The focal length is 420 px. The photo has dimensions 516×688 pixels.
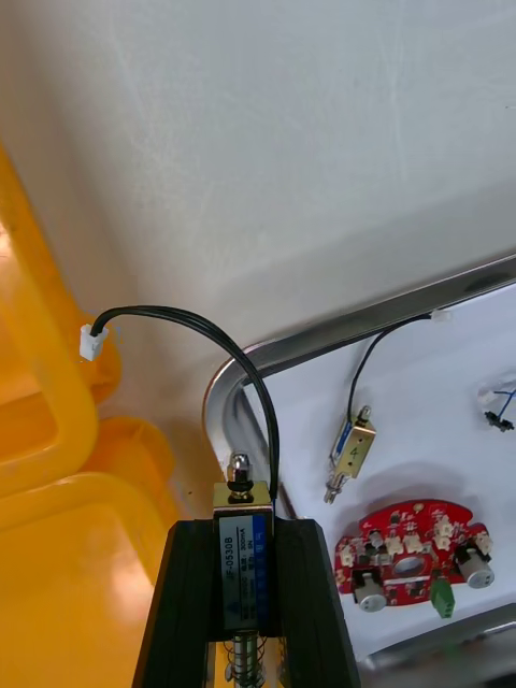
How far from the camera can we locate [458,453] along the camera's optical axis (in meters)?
0.242

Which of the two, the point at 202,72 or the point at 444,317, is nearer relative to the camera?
the point at 202,72

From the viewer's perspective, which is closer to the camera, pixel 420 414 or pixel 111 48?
pixel 111 48

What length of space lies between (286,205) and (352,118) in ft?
0.163

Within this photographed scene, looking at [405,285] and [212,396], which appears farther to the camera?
[405,285]

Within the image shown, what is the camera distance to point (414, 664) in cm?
26.8

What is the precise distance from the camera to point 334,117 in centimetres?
19.6

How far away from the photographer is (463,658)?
264mm

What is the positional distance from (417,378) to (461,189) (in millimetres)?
99

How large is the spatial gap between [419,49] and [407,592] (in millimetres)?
302

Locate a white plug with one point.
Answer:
(92, 342)

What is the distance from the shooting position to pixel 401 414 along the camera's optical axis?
234mm

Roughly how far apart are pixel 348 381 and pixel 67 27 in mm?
212

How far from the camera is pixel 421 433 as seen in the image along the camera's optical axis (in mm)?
237

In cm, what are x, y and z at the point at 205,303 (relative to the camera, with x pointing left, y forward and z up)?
(2.1, 21.6, 1.5)

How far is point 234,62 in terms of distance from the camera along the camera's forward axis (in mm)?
188

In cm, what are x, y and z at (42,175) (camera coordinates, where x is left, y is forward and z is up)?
(9.7, 19.8, 7.5)

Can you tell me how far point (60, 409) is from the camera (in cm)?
15.6
